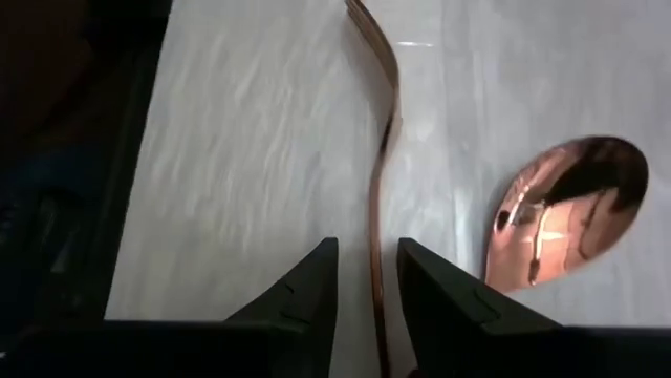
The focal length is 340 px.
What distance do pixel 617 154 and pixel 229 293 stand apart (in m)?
0.127

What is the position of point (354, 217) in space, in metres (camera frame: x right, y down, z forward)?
(0.006, 0.009, 0.111)

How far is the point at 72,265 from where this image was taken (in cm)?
10.6

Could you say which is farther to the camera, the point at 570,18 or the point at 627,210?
the point at 570,18

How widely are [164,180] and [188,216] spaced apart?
16 mm

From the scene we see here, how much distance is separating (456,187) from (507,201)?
16 millimetres

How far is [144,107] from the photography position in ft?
0.396

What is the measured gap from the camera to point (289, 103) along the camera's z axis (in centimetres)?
12.0

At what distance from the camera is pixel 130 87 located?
123 mm

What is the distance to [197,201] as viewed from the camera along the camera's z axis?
0.370 ft

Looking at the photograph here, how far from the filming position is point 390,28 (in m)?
0.128

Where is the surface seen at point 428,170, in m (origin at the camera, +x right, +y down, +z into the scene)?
(0.031, -0.007, 0.115)

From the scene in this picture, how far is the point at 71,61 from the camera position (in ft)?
0.418

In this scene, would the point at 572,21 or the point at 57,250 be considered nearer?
the point at 57,250

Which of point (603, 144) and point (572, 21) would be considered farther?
point (572, 21)

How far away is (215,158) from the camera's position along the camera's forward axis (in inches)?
4.57

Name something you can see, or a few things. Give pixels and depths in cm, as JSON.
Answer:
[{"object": "slim copper handle", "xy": [375, 214], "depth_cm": 11.0}, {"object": "spoon bowl", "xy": [567, 210], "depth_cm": 10.2}]

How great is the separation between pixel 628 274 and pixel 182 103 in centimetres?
15.9
